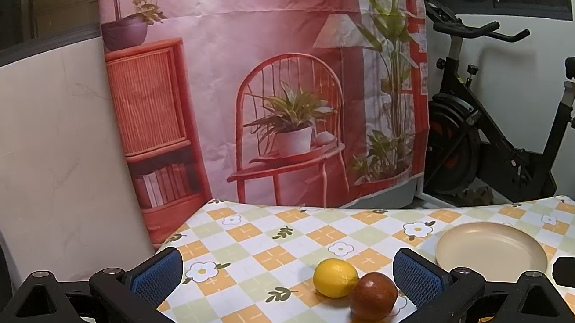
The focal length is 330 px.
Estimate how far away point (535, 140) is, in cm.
125.3
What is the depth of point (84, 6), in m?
0.960
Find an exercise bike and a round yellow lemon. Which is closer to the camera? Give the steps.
Exercise bike: pixel (457, 159), depth ≈ 143.1 cm
Round yellow lemon: pixel (335, 278), depth ≈ 42.2 cm
Compare the depths: 42.2 < 143.1
Closer: round yellow lemon
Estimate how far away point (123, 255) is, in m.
1.185
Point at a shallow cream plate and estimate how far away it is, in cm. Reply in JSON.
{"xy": [496, 250], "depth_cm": 46.6}
